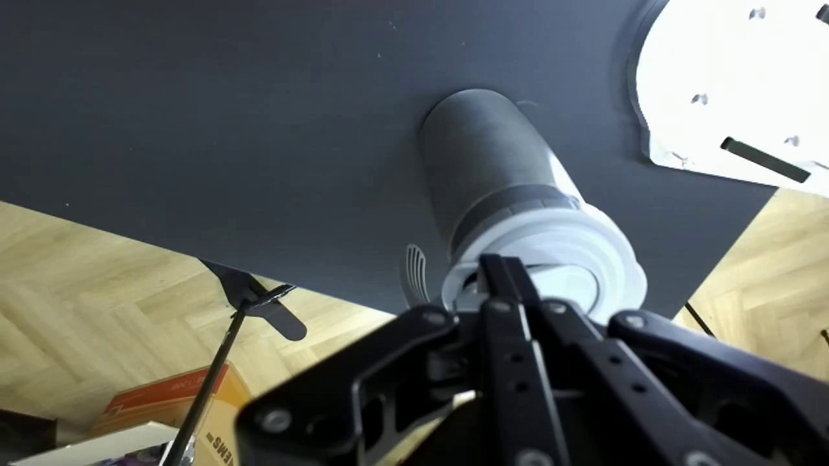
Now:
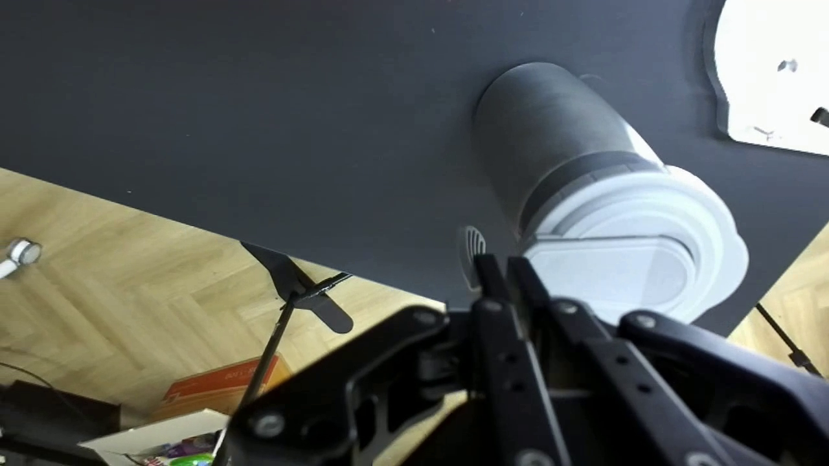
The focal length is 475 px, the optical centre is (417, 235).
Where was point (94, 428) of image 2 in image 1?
[26, 445]
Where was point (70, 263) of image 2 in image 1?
[1, 270]
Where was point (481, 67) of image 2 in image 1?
[425, 91]
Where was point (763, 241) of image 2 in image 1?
[683, 252]
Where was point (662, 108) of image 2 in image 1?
[592, 133]
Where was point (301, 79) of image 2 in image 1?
[249, 97]
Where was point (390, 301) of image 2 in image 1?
[341, 309]
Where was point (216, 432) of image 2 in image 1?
[162, 445]
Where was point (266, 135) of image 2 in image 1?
[213, 150]
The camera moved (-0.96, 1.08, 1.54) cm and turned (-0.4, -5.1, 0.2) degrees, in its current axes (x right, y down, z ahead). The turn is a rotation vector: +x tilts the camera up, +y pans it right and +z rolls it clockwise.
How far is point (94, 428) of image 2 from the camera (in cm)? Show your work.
In image 1: (26, 445)
Lens distortion: small
Without the rotation = (26, 445) rotated by (0.4, 5.1, -0.2) degrees = (94, 429)
Parallax in y = 429 - 428 = 1 px, too small to triangulate
Depth ≈ 158.7 cm
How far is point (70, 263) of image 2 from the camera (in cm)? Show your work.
In image 1: (1, 270)
Lens distortion: small
Without the rotation = (1, 270) rotated by (0.4, 5.1, -0.2) degrees = (71, 266)
Parallax in y = 266 - 263 = 3 px, too small to triangulate
Depth ≈ 139.7 cm
